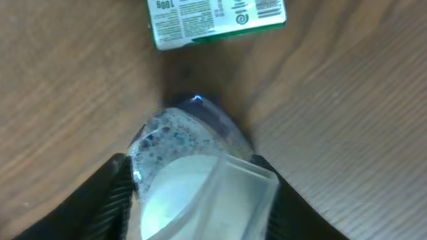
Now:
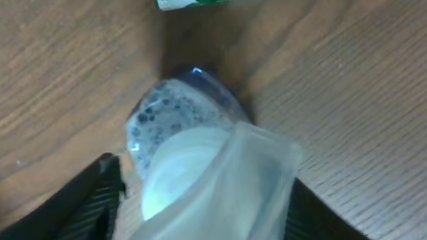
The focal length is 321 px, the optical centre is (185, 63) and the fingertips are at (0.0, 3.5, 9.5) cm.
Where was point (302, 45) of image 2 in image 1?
[296, 77]
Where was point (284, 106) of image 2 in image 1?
[283, 136]
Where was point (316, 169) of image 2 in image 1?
[319, 197]
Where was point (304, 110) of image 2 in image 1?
[303, 139]
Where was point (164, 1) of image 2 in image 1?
[162, 42]
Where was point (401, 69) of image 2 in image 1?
[394, 95]
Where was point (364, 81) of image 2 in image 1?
[359, 108]
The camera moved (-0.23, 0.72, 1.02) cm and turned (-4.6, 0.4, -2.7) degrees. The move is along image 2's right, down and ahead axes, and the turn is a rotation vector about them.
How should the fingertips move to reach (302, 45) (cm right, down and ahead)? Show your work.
Match in image 1: (296, 77)
Lens distortion: small
With the camera's turn undone = (296, 77) rotated by (4.6, -0.4, 2.7) degrees = (293, 56)
Parallax in y = 56 − 45 = 11 px
Pixels from centre = 56 − 63 = -7 px
Depth = (focal length × move down − pixels from centre × move ahead) ÷ parallax = (321 × 0.72 − (-7) × 1.02) ÷ 11 = (231.12 − (-7.14)) ÷ 11 = 238.26 ÷ 11 = 21.7 cm
Right of the camera = (x − centre x) × depth ÷ focal length = (302 − 185) × 21.7 ÷ 321 = 7.9 cm
Down from the camera = (y − centre y) × depth ÷ focal length = (45 − 63) × 21.7 ÷ 321 = -1.2 cm
From the fingertips = (right, down, depth) − fingertips = (7.9, -1.2, 21.7) − (0.0, 3.5, 9.5) = (7.9, -4.7, 12.2) cm
Would the fingertips close on that exact spot? no
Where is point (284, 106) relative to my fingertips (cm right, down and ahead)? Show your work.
Match in image 1: (283, 136)
Lens distortion: small
With the camera's turn undone = (283, 136) rotated by (4.6, -0.4, 2.7) degrees = (276, 114)
Parallax in x = 276 − 284 = -8 px, too small to triangulate
Depth ≈ 22.0 cm
Right of the camera = (x − centre x) × depth ÷ focal length = (284 − 185) × 22.0 ÷ 321 = 6.8 cm
Down from the camera = (y − centre y) × depth ÷ focal length = (106 − 63) × 22.0 ÷ 321 = 2.9 cm
From the fingertips = (right, down, depth) − fingertips = (6.8, 2.9, 22.0) − (0.0, 3.5, 9.5) = (6.8, -0.6, 12.5) cm
Would the fingertips close on that exact spot? no
